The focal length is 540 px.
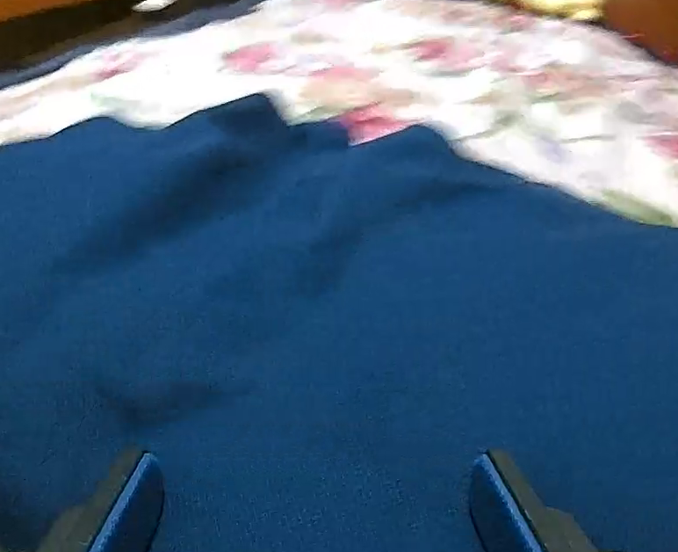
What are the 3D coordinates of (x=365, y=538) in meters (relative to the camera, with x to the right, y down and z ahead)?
(0.006, 0.058, 0.115)

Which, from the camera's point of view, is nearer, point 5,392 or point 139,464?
point 139,464

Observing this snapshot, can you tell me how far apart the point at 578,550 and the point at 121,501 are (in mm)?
77

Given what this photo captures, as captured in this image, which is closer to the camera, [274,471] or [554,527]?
[554,527]

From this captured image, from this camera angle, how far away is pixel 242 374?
0.157m

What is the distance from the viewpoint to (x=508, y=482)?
0.316 ft

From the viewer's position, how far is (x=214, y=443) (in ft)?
0.444

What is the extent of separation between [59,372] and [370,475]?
0.307 ft

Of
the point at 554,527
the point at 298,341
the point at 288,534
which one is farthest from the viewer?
the point at 298,341

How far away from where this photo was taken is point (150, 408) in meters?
0.143

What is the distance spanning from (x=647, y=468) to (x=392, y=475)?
7.2cm

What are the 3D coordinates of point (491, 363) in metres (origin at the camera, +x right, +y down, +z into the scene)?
(0.047, 0.027, 0.166)

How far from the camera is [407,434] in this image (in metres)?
0.142

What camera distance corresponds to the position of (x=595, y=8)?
142.0 cm

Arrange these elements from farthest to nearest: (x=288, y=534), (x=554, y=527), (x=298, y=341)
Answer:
(x=298, y=341) → (x=288, y=534) → (x=554, y=527)

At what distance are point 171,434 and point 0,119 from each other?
559 mm

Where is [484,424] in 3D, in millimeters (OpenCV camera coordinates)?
(40, 40, 145)

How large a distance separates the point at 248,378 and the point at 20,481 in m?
0.071

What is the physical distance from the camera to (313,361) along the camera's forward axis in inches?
6.46

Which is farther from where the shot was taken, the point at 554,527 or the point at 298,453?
the point at 298,453

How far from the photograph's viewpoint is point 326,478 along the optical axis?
0.129 m

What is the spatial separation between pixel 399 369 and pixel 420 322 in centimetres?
2.4

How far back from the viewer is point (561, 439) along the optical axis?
140 millimetres
